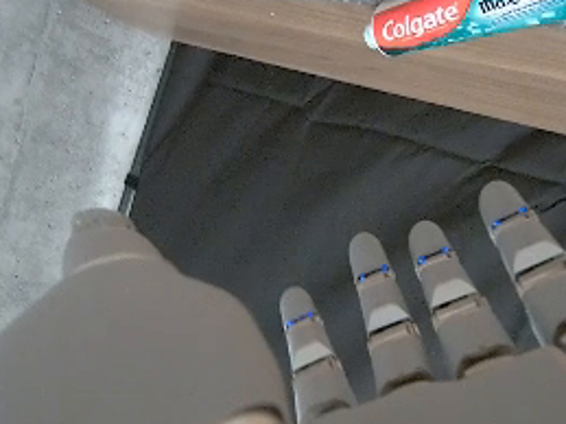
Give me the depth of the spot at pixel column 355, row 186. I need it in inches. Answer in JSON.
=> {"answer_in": 28}
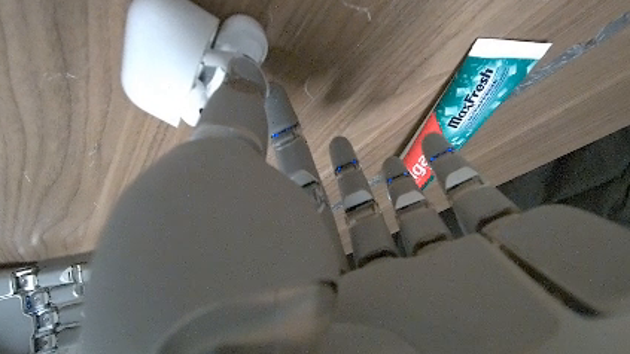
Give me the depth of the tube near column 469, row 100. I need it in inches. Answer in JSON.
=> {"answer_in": 9}
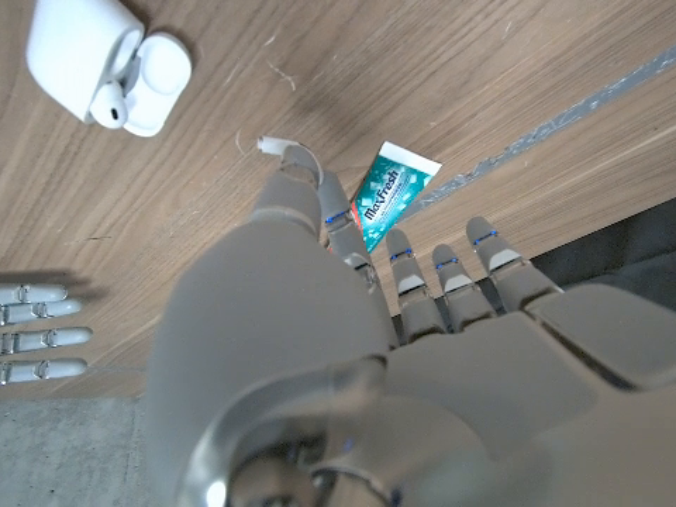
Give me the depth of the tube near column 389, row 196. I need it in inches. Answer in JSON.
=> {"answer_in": 11}
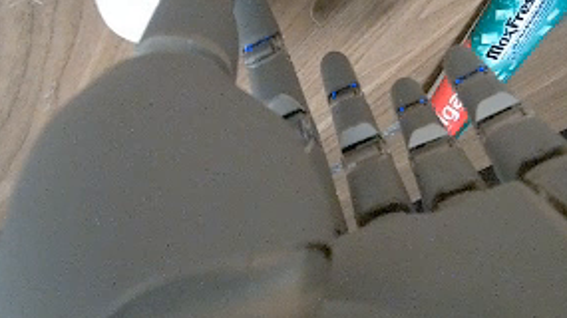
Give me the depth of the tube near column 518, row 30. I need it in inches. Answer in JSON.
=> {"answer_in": 10}
